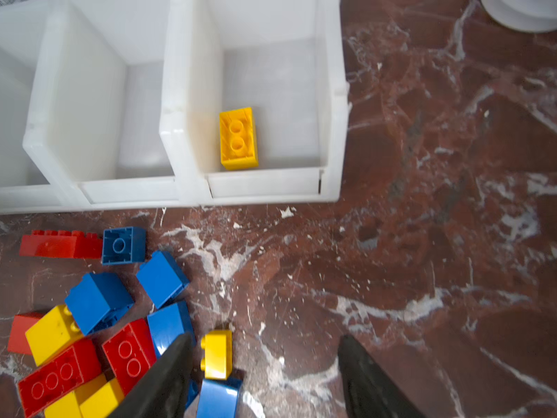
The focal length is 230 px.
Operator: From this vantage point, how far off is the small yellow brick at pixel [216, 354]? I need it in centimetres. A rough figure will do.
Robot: about 19 cm
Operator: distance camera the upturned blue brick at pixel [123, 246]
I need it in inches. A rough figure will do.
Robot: about 9 in
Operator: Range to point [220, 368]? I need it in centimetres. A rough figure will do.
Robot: about 19 cm
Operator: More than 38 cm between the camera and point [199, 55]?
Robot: no
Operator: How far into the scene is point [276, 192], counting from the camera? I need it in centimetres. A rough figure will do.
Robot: about 19 cm
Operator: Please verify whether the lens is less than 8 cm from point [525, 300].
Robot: no
